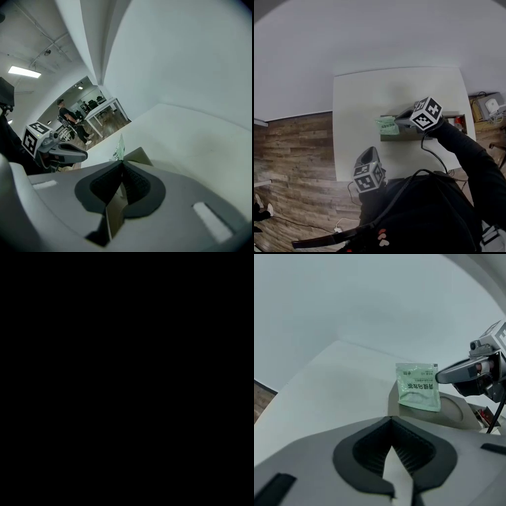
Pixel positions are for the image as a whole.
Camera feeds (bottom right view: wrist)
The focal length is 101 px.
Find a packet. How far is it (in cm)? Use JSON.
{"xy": [419, 387], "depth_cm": 18.7}
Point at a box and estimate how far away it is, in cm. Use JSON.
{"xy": [460, 411], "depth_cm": 22.7}
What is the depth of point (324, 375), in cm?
26.1
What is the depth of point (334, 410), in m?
0.193
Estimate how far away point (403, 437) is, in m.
0.083
